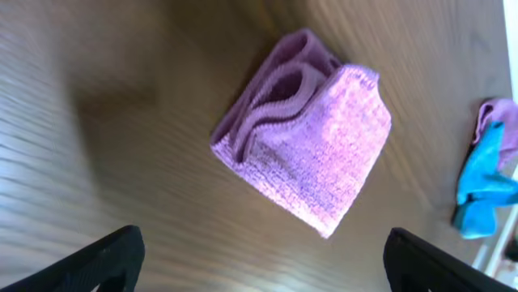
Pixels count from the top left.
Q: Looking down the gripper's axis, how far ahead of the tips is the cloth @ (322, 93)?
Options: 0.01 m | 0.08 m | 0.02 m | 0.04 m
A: 0.08 m
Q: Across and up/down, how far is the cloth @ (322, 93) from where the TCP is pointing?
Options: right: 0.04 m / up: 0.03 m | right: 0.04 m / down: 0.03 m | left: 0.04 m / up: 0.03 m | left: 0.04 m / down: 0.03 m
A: right: 0.04 m / up: 0.03 m
